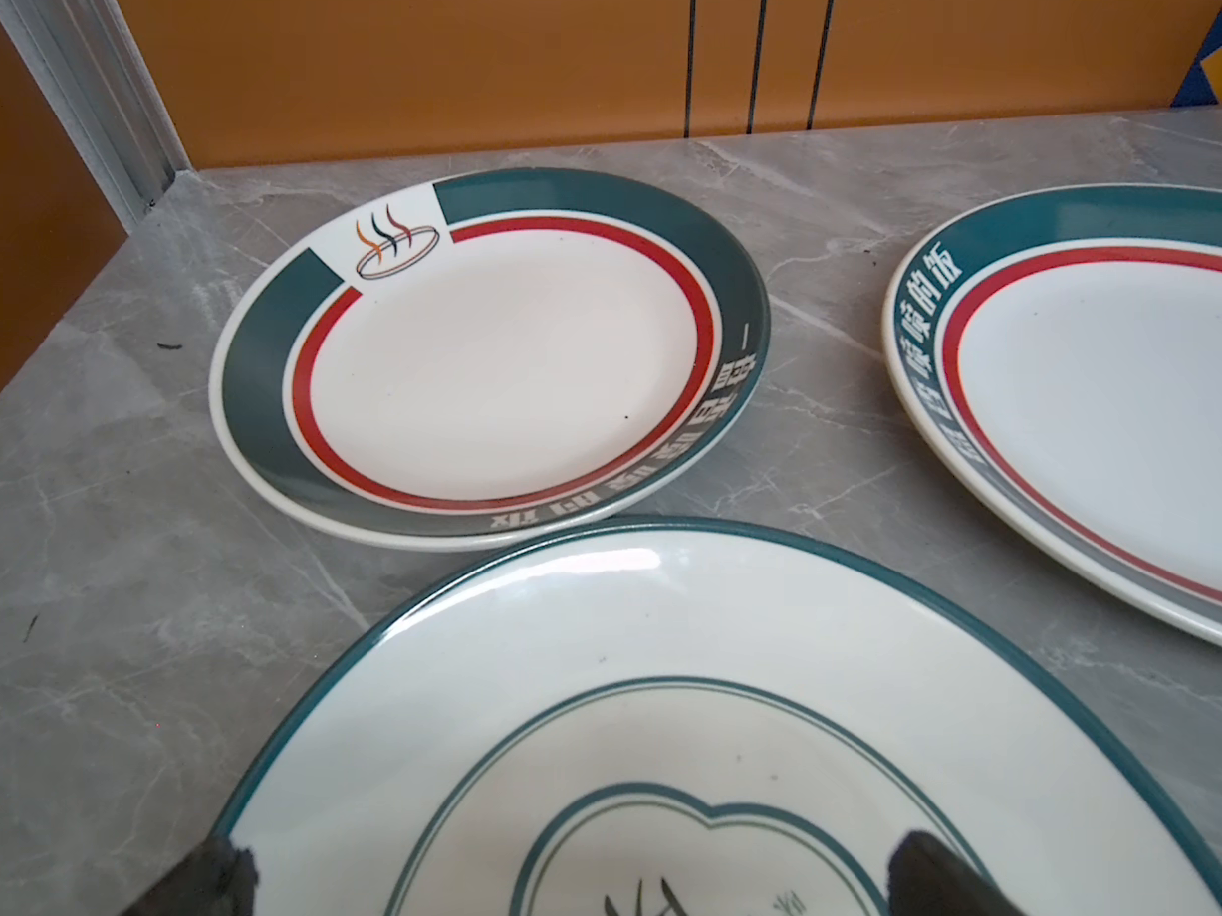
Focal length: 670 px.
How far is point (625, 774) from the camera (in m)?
0.165
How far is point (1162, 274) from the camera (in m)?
0.254
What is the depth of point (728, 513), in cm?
21.4
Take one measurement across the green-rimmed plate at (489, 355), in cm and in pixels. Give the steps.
Actual size ≈ 19.6 cm
Edge pixels: (217, 430), (762, 282)
Apparent size = √((762 - 217)² + (430 - 282)²) = 565 px
